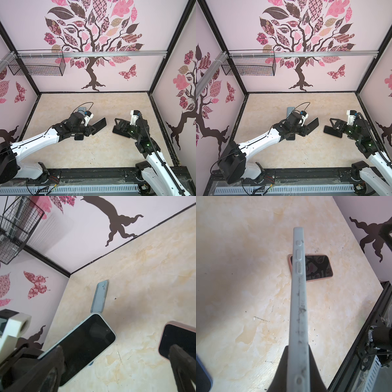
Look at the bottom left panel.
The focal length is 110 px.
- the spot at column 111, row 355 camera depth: 34.4 centimetres
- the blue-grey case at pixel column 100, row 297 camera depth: 51.0 centimetres
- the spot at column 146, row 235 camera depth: 44.8 centimetres
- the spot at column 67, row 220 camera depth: 58.9 centimetres
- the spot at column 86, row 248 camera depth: 70.6 centimetres
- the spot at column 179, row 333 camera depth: 22.0 centimetres
